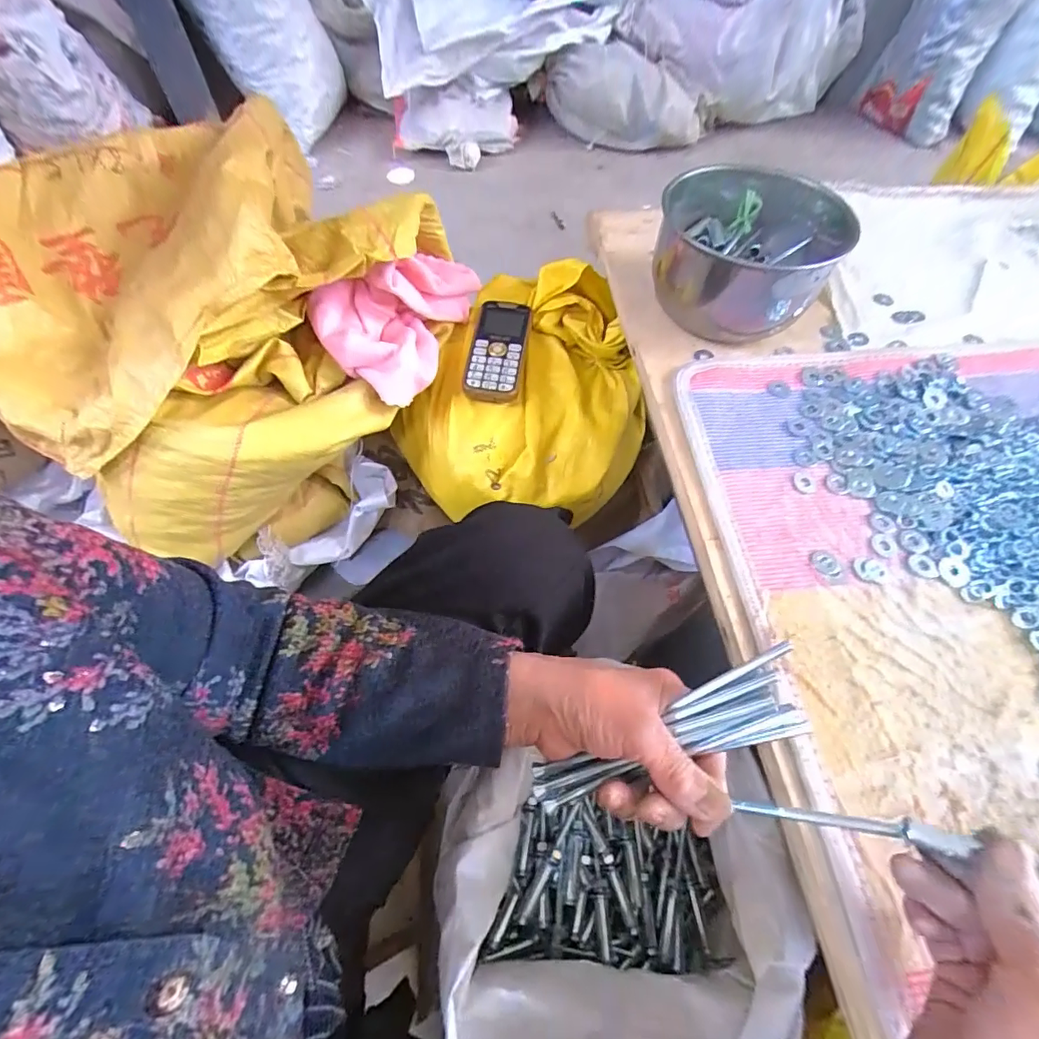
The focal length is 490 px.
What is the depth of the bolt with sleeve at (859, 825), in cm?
24.2
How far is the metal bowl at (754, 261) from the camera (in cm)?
47.6
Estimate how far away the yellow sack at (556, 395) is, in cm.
54.3
